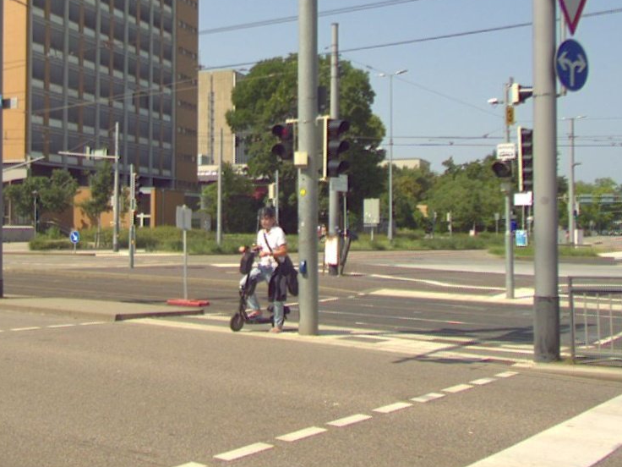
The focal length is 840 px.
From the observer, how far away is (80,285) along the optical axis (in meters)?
22.4

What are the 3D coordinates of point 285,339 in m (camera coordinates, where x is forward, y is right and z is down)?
(11.39, -0.36, 1.35)

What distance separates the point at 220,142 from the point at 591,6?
40.8m

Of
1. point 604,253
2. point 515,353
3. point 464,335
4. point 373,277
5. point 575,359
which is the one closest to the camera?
point 575,359

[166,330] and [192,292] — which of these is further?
[192,292]

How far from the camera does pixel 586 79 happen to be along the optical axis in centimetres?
1058

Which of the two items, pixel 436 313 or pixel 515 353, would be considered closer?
pixel 515 353

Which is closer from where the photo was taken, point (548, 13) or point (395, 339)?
point (548, 13)

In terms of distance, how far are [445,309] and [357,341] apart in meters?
6.53

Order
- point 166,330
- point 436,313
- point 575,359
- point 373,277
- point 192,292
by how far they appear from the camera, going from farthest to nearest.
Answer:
1. point 373,277
2. point 192,292
3. point 436,313
4. point 166,330
5. point 575,359

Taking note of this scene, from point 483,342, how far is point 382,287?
974cm

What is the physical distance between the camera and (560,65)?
1031 cm

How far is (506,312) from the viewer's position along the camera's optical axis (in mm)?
17518

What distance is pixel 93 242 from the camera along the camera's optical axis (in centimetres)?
7376

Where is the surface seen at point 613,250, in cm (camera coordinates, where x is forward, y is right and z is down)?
(5843, 1818, 94)

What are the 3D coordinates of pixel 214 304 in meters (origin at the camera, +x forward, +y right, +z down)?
(17.46, -1.99, 1.44)

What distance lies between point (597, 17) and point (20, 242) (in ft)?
210

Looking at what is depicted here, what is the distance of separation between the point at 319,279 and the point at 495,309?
6868 millimetres

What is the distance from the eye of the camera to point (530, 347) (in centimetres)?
1177

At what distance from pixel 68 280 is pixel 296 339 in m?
14.3

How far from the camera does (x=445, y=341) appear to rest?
1237 cm

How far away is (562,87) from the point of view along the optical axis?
10491mm

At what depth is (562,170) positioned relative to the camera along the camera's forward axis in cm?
1046
